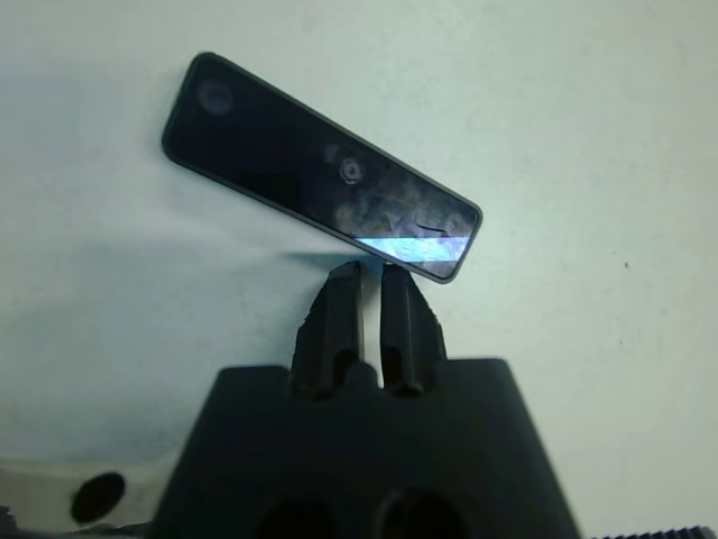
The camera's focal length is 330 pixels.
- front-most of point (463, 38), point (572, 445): point (463, 38)
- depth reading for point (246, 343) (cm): 10.6
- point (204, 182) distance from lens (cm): 9.2
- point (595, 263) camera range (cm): 13.1
